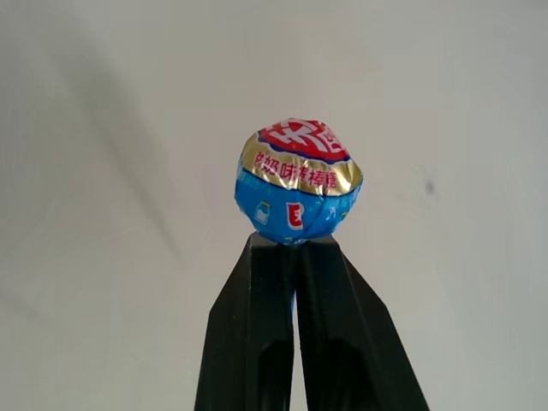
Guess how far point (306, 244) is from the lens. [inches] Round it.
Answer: 3 inches
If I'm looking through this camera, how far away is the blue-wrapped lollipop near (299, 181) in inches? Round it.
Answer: 3 inches
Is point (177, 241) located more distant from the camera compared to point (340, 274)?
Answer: yes
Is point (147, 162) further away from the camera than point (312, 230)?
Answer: yes
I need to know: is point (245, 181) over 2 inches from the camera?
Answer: yes
